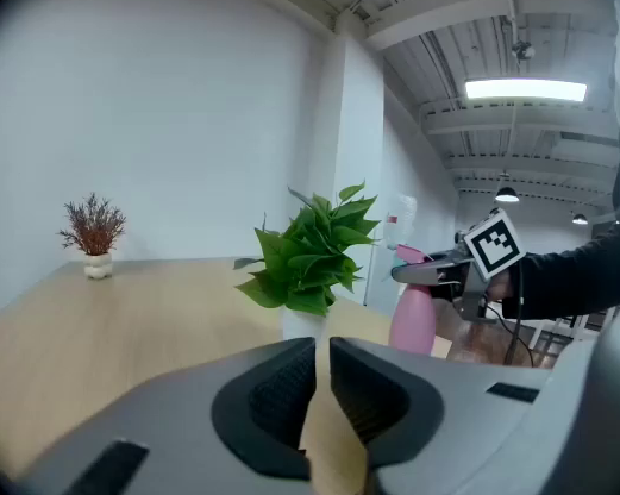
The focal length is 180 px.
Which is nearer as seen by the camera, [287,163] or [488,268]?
[488,268]

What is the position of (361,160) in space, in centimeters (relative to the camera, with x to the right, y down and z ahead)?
(34.4, -60.2, 112.6)

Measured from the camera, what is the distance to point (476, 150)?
2.602 m

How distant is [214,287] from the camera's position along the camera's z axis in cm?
55.1

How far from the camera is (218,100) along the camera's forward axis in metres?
0.726

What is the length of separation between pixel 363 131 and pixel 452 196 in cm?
415.9

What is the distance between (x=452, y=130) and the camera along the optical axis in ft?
6.907

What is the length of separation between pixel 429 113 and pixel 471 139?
116.1cm

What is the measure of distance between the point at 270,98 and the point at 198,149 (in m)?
0.541

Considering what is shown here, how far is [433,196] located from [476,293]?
3493 millimetres

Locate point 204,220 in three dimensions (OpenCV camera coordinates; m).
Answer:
(-0.538, -0.135, 0.843)

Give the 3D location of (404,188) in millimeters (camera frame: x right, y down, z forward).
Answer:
(1226, -781, 2114)

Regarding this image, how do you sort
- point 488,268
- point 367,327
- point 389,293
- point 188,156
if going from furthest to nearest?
point 389,293, point 188,156, point 367,327, point 488,268

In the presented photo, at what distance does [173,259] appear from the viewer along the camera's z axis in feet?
2.522

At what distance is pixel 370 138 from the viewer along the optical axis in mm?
1148

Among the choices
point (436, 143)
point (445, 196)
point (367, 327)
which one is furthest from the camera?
point (445, 196)

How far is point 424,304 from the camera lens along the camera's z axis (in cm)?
24.1

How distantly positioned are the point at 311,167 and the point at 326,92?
1.889 feet

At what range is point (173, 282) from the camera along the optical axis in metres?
0.526

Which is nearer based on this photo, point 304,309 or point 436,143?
point 304,309

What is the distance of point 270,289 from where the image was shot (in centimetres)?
27.3

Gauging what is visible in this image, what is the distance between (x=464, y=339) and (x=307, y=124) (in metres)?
2.674

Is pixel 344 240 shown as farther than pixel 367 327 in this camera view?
No
